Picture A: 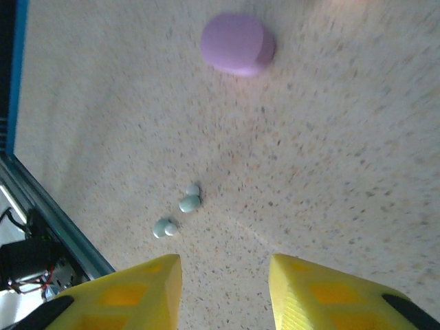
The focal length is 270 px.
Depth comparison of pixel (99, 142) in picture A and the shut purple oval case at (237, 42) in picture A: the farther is pixel (99, 142) in picture A.
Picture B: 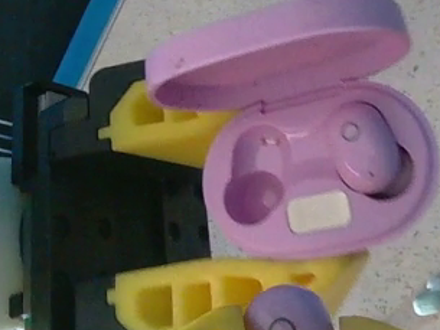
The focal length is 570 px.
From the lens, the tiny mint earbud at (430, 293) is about 37 cm away.
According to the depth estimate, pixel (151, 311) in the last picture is 15 cm from the camera.
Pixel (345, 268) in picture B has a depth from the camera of 14 cm.
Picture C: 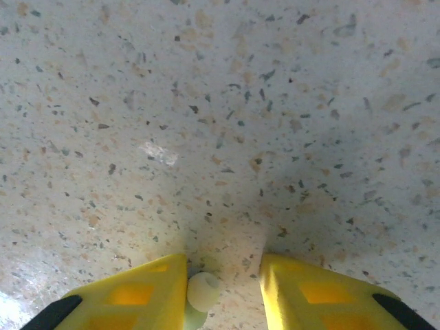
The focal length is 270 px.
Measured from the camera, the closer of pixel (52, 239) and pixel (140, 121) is pixel (140, 121).
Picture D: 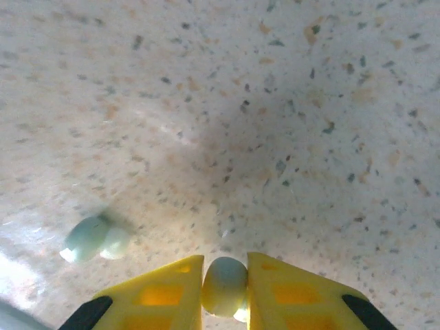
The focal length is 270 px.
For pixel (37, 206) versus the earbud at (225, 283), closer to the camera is the earbud at (225, 283).
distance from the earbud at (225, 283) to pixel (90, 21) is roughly 9 cm
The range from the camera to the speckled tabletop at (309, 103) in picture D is 7 cm.
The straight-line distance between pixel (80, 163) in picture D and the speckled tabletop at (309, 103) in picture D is 8 cm.
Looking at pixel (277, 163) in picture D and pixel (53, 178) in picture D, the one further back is pixel (53, 178) in picture D.
